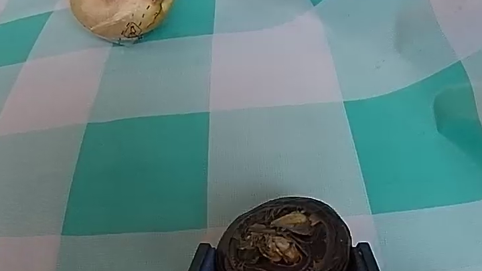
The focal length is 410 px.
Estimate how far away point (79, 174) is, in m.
0.15
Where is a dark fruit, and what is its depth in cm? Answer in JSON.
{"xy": [286, 253], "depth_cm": 10.7}
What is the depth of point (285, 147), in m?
0.16
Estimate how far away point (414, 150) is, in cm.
15.8
